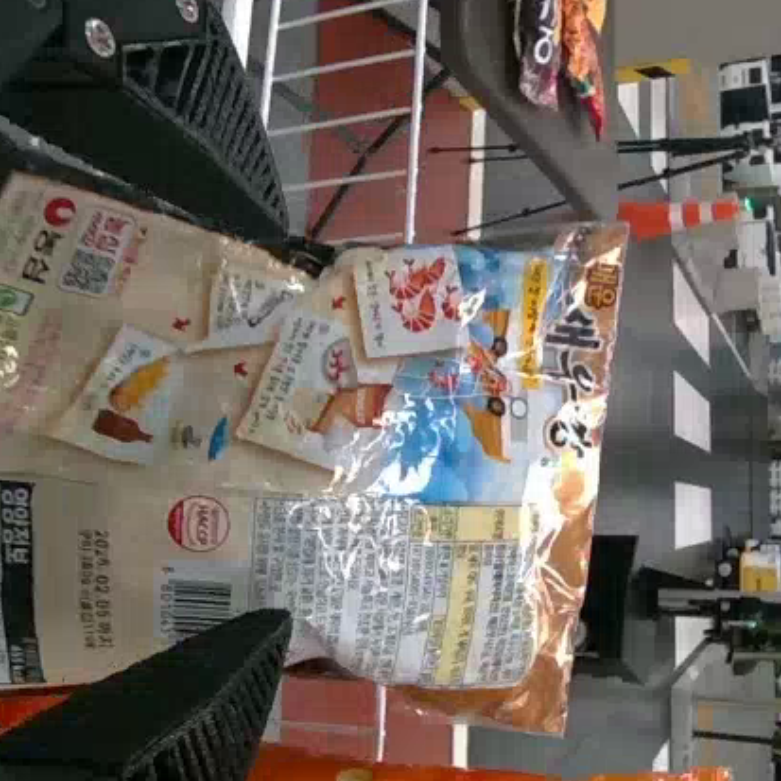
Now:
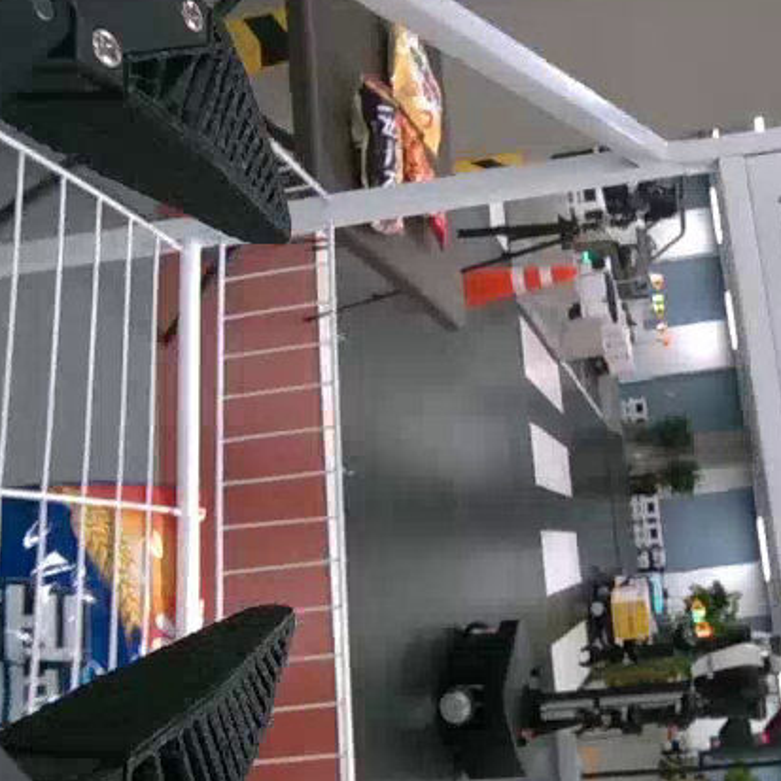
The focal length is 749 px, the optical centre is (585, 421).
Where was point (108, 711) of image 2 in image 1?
on the gripper
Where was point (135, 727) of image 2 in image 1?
on the gripper
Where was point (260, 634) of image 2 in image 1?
on the gripper
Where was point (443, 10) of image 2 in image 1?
out of view
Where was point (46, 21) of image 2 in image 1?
on the gripper
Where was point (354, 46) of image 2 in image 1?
out of view
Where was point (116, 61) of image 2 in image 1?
on the gripper
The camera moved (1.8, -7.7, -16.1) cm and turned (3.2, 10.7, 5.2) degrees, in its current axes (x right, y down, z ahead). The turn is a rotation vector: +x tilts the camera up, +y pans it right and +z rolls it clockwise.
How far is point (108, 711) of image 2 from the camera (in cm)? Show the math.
Match in image 1: it moves with the camera, so can't triangulate
Depth by eye: about 11.1 cm
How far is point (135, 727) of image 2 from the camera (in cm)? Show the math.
Match in image 1: it moves with the camera, so can't triangulate
Depth by eye: about 10.7 cm
